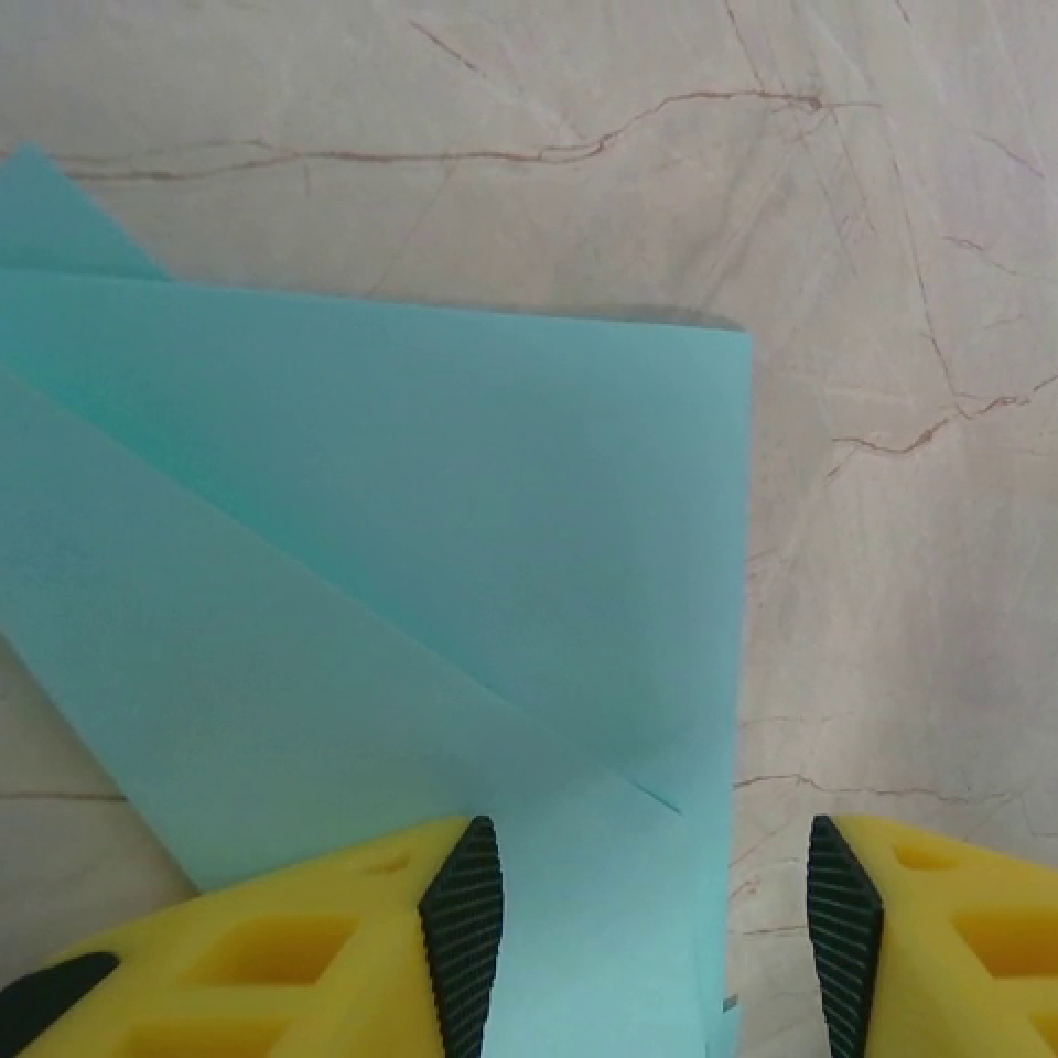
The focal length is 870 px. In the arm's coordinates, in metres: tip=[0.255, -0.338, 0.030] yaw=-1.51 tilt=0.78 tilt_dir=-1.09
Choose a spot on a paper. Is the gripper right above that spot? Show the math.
Paper: pixel (514, 486)
Going straight down, the gripper lands at: (577, 817)
Offset right in the image ≈ -0.008 m
Offset up in the image ≈ 0.040 m
Image right, in the arm's axes = (cos(yaw), sin(yaw)) = (cos(-1.51), sin(-1.51)) = (0.061, -0.998)
Image up, in the arm's axes = (-sin(yaw), cos(yaw)) = (0.998, 0.061)
Move = offset right × image right + offset up × image up = -0.008 × (0.061, -0.998) + 0.040 × (0.998, 0.061) = (0.039, 0.010) m
New position = tip + move = (0.255, -0.338) + (0.039, 0.010) = (0.294, -0.328) m
Length of the move = √(0.039² + 0.010²) = 0.040 m
Lined up (within 0.02 m)? 0.040 ≥ 0.02, so no
